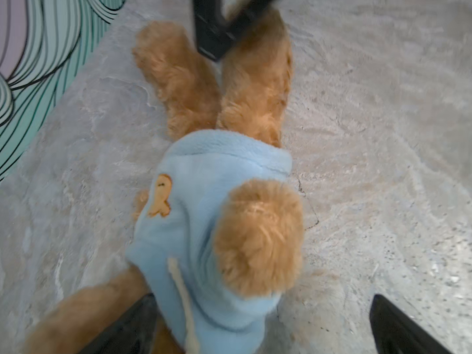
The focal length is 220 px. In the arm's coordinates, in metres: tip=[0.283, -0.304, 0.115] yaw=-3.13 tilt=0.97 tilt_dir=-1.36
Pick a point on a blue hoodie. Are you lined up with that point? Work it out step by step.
Blue hoodie: at (191, 185)
Where the gripper would land, going straight down: (295, 301)
Offset right in the picture ≈ -0.046 m
Offset up in the picture ≈ 0.062 m
Picture right, in the arm's axes = (cos(yaw), sin(yaw)) = (cos(-3.13), sin(-3.13)) = (-1.000, -0.012)
Picture up, in the arm's axes = (-sin(yaw), cos(yaw)) = (0.012, -1.000)
Move = offset right × picture right + offset up × picture up = -0.046 × (-1.000, -0.012) + 0.062 × (0.012, -1.000) = (0.047, -0.061) m
New position = tip + move = (0.283, -0.304) + (0.047, -0.061) = (0.330, -0.365) m
Distance to move = √(0.047² + (-0.061)²) = 0.077 m
Lined up (within 0.02 m)? 0.077 ≥ 0.02, so no
